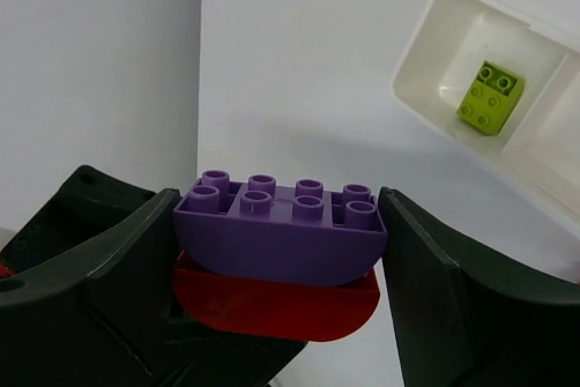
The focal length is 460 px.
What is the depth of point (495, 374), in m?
0.07
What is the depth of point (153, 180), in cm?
77.7
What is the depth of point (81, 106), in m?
0.68
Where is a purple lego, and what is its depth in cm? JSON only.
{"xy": [259, 229], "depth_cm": 12.8}
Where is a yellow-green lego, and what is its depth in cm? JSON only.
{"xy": [495, 91], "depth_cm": 34.1}
